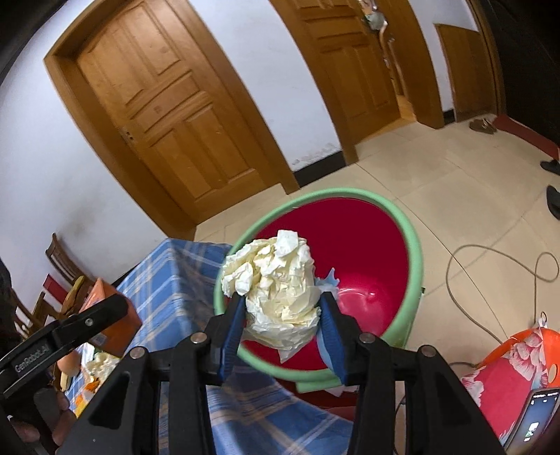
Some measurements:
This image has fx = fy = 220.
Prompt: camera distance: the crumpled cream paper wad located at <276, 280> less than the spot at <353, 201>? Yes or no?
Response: yes

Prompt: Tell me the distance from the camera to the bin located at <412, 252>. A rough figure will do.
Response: I'd say 7 in.

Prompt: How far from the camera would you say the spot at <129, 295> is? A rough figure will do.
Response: 14 in.

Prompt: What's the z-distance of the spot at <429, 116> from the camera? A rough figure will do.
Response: Roughly 46 in.

